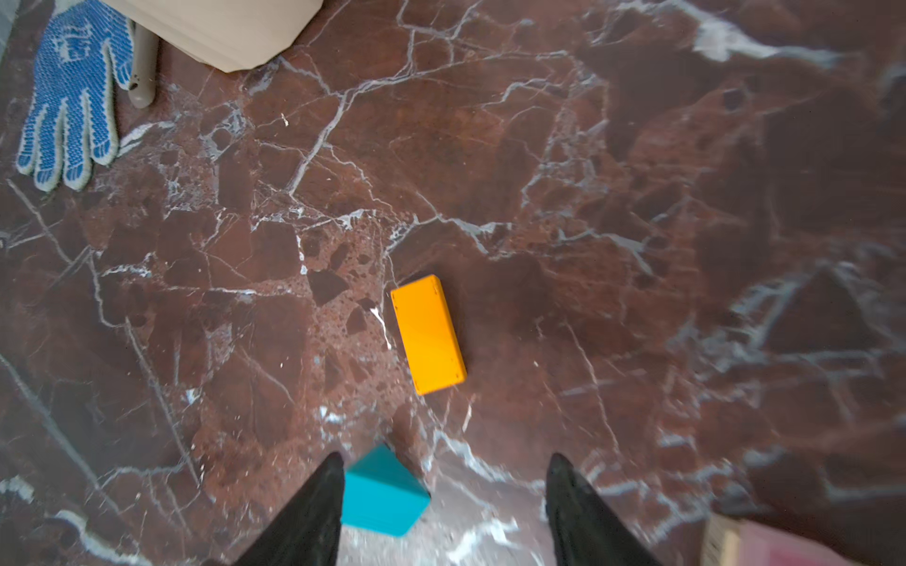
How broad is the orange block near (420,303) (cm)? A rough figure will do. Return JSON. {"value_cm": 3}
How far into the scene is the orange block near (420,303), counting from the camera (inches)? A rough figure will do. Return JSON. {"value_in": 7}
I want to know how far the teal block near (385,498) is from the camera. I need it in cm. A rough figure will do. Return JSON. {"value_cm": 17}
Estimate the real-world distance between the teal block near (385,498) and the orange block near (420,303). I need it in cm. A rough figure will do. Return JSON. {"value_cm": 10}
